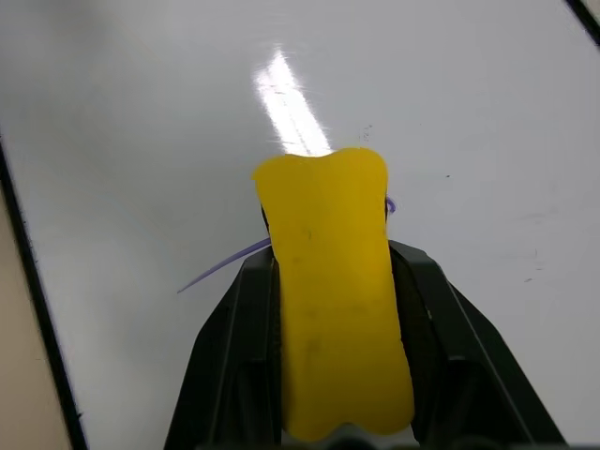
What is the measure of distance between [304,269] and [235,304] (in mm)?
18

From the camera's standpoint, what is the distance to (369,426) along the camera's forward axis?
2.79 inches

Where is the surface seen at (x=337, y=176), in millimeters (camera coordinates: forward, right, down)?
(88, 10, -11)

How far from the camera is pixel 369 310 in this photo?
0.249 ft

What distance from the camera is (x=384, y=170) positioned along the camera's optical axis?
9.1 centimetres

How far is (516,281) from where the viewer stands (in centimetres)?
10.7

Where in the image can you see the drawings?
[247, 251]

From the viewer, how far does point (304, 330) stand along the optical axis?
74mm

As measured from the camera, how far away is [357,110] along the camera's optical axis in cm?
12.6

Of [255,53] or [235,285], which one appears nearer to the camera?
[235,285]

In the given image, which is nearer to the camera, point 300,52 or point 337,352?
point 337,352

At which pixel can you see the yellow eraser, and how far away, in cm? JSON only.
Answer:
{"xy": [335, 281], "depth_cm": 7.9}

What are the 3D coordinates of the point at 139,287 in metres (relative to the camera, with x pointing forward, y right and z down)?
(0.111, -0.047, 0.019)

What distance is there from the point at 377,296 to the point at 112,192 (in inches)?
3.59

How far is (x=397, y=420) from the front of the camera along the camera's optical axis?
70 millimetres

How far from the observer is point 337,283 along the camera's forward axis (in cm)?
7.9

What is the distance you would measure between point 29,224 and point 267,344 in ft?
0.328
